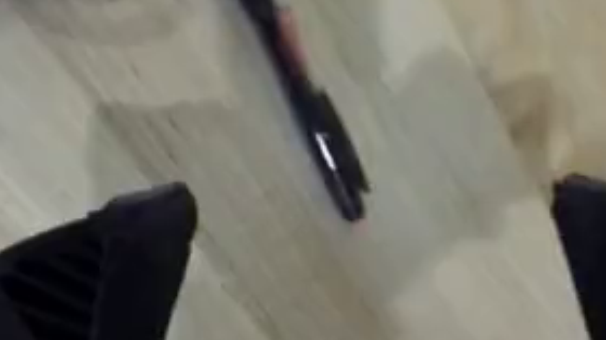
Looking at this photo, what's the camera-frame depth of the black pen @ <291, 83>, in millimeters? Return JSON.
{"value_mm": 310}
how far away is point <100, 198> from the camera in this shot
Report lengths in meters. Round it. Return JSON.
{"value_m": 0.32}
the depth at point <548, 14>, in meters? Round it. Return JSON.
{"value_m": 0.32}
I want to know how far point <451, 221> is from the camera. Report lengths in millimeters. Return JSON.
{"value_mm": 345}
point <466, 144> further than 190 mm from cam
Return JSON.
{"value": true}
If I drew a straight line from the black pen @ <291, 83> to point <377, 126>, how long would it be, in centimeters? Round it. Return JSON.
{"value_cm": 4}
